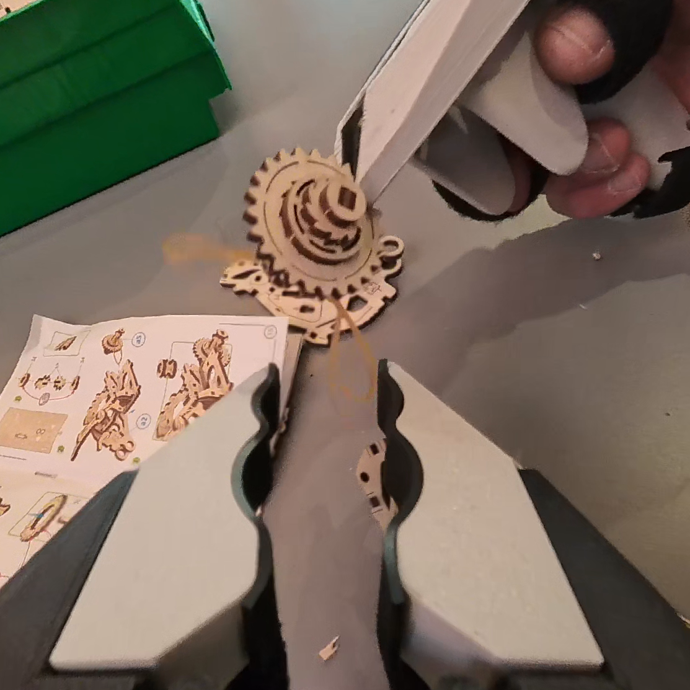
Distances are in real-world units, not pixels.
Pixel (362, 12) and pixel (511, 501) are 40.1 centimetres apart.
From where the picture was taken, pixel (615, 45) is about 14.1 centimetres away.
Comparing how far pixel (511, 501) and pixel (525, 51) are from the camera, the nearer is pixel (511, 501).
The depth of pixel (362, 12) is 39.4 centimetres.
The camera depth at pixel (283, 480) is 21.1 centimetres.
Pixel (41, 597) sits 6.4 centimetres from the camera.
